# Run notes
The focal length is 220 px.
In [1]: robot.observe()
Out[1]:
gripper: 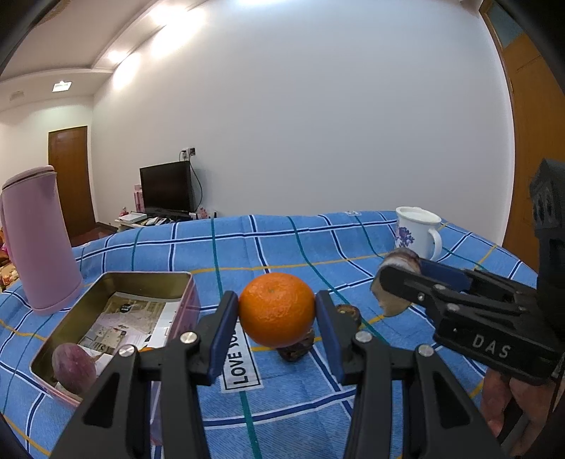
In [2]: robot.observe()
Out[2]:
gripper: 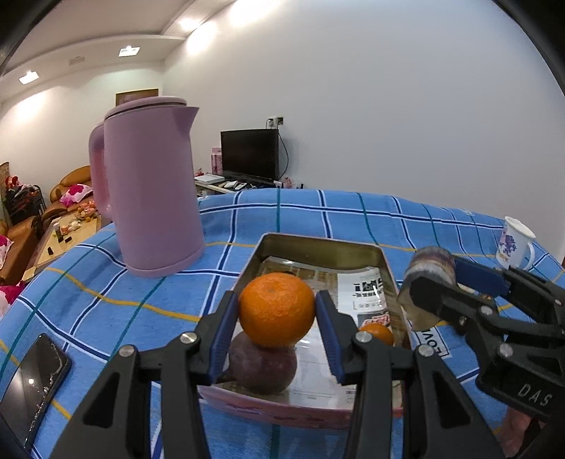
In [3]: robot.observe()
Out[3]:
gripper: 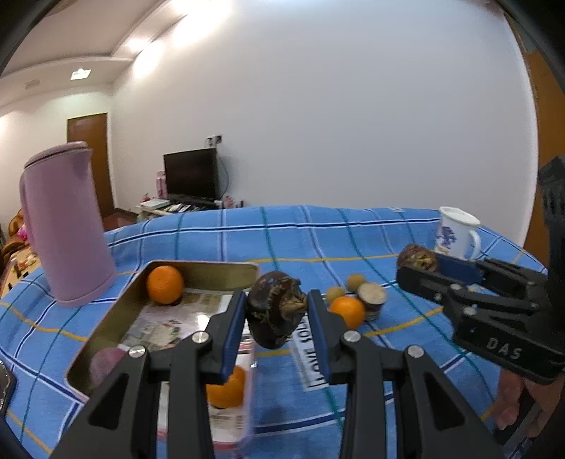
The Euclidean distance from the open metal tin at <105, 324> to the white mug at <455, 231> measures 53.8 centimetres.
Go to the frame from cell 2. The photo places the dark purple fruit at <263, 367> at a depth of 11.3 centimetres.
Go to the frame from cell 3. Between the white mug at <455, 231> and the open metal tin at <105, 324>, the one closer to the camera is the open metal tin.
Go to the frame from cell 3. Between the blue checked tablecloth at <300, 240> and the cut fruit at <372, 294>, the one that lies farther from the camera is the blue checked tablecloth.
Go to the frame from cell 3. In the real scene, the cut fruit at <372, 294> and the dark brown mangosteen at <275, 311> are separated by 15.7 centimetres, point to point.
